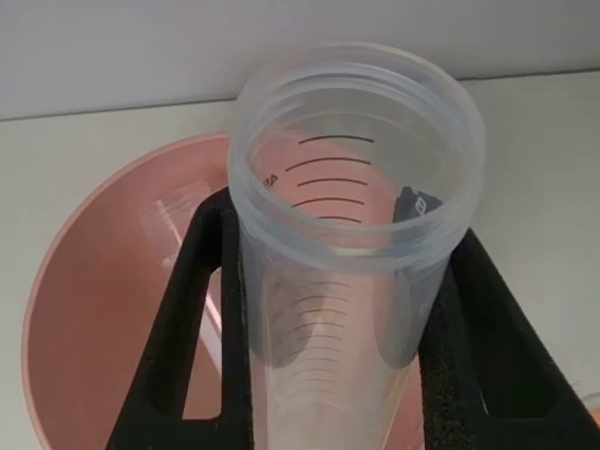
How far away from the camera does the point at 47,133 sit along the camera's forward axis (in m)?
0.353

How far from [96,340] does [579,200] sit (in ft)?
0.743

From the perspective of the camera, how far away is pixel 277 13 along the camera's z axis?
0.297m

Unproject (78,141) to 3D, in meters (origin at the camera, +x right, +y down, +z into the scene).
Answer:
(-0.115, -0.044, 0.350)

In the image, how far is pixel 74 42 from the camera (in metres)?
0.303

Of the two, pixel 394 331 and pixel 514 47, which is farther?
pixel 514 47

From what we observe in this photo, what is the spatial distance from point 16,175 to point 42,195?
20mm

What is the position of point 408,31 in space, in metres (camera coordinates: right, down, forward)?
(0.049, -0.089, 0.315)

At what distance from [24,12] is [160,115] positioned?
8.9cm

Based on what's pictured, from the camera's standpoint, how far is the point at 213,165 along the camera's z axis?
27.0cm

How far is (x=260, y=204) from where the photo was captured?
96 millimetres

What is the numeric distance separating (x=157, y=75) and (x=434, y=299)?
10.17 inches

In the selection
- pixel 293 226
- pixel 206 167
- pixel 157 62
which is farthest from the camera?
pixel 157 62

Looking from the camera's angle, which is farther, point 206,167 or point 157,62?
point 157,62

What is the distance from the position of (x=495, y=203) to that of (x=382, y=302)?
24.1 cm

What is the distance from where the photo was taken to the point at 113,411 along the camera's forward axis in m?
0.262

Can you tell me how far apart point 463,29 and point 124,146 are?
0.175 metres

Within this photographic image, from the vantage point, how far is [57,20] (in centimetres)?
28.9

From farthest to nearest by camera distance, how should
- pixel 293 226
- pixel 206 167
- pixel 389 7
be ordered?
pixel 389 7 → pixel 206 167 → pixel 293 226

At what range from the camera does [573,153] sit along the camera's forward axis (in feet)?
1.096

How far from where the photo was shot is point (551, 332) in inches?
11.86

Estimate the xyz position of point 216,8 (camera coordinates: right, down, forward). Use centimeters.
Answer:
(-3.6, -9.2, 29.1)

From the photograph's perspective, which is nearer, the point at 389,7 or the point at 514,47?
the point at 389,7
